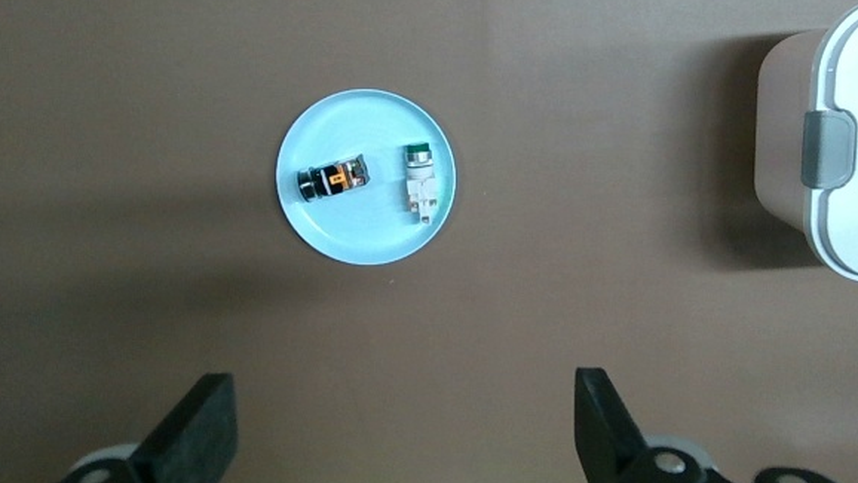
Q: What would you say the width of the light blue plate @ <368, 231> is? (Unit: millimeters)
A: Somewhere near 186 millimeters.
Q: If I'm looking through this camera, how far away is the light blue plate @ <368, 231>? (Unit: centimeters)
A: Somewhere near 61.5 centimeters.
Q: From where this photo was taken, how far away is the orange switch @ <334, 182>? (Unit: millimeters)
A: Looks like 580 millimeters.
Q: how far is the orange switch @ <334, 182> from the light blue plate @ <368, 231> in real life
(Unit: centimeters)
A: Estimated: 7.0 centimeters.
